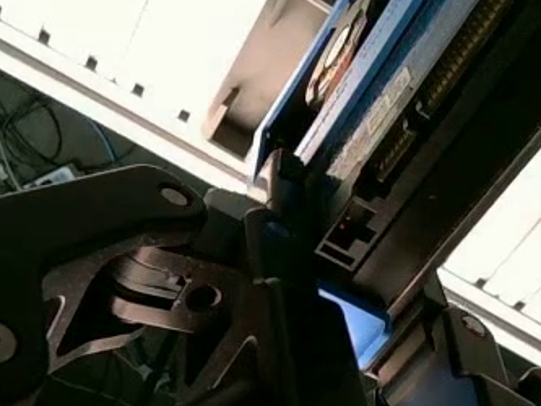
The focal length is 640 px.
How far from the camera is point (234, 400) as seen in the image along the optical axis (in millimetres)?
81

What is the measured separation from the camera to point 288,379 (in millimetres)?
81

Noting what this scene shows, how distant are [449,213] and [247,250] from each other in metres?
0.04

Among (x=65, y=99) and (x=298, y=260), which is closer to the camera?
(x=298, y=260)

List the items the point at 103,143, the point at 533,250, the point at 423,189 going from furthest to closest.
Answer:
the point at 103,143 → the point at 533,250 → the point at 423,189

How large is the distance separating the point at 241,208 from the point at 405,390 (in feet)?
0.16

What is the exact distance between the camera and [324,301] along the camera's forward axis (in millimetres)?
100

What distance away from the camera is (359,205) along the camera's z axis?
12.5cm

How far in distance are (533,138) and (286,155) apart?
57mm

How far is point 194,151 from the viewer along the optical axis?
1.687 feet

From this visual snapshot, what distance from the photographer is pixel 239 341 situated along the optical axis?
9.6 centimetres

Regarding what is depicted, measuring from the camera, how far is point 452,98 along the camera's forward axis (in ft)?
0.38

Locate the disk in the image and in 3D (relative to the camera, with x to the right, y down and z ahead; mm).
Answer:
(416,69), at (27, -25, 122)

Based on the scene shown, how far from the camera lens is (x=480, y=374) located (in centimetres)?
10.9

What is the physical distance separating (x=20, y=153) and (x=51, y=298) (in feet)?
4.69

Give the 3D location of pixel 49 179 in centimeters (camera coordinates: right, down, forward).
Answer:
(-48.6, -5.0, 143.5)

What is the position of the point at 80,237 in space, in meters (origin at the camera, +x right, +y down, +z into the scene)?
(-0.027, 0.005, 0.091)

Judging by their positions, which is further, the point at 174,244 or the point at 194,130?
the point at 194,130
